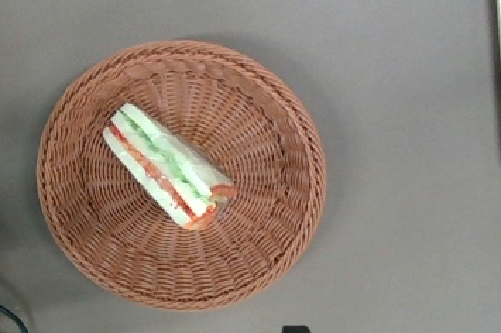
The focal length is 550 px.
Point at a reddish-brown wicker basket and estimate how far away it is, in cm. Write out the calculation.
Pixel: (206, 91)
Edge pixels: (37, 175), (325, 175)
Size in the image = 325 − 37 = 288 px
Actual size ≈ 29.2 cm
Distance = focal length × actual size ÷ size in the image = 550 × 29.2 ÷ 288 = 55.8 cm
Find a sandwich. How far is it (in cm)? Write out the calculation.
Pixel: (191, 189)
Edge pixels: (145, 188), (185, 142)
Size in the image = √((185 − 145)² + (188 − 142)²) = 61 px
Actual size ≈ 5.9 cm
Distance = focal length × actual size ÷ size in the image = 550 × 5.9 ÷ 61 = 53.2 cm
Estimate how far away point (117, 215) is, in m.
0.62
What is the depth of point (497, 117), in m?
0.58
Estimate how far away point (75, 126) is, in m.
0.56
